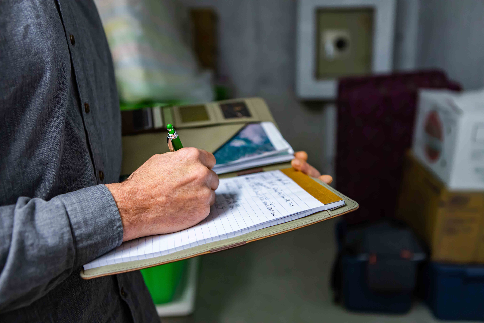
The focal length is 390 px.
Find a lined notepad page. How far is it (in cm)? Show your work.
Location: (229, 217)
Opposite edges: (85, 267), (343, 201)
Size in pixels = sqrt((343 - 85)^2 + (267 - 201)^2) = 266 px
Actual size ≈ 28.5 cm
Depth = focal length * actual size / size in pixels = 390 * 28.5 / 266 = 41.8 cm
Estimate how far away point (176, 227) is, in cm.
41.1
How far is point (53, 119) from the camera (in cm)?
40.4
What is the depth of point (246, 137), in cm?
55.8
